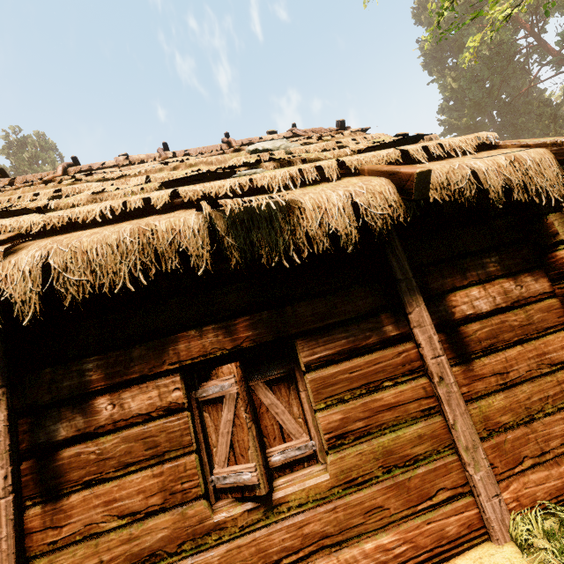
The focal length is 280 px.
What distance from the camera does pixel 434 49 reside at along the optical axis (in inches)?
2576

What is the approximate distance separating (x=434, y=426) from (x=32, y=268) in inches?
155

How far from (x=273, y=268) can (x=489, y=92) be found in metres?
74.5

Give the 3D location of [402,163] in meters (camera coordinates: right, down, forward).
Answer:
(1.62, -1.60, 3.80)

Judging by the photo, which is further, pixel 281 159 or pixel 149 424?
pixel 281 159

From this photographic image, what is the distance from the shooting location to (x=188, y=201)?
3307mm

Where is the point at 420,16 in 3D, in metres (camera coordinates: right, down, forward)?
(33.41, -63.95, 67.88)

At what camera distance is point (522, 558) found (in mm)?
2299

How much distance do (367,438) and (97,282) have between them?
2.87m

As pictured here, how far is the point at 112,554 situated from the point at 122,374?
1.39 metres

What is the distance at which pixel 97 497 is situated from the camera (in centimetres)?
236

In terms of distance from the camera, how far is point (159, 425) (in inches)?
100

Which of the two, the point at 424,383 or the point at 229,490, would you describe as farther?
the point at 424,383

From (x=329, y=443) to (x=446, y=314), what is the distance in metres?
1.84

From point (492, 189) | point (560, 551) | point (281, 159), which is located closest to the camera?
point (560, 551)

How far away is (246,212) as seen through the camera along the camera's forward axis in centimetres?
275

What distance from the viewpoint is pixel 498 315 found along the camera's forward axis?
10.4 ft

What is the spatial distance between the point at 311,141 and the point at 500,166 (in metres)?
3.57

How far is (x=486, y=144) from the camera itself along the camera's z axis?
405 cm

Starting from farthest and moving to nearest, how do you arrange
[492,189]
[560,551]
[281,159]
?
[281,159]
[492,189]
[560,551]

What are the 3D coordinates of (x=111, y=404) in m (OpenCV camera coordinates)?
(-1.54, 1.11, 2.55)

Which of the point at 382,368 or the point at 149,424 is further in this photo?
the point at 382,368

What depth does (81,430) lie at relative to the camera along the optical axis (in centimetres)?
247
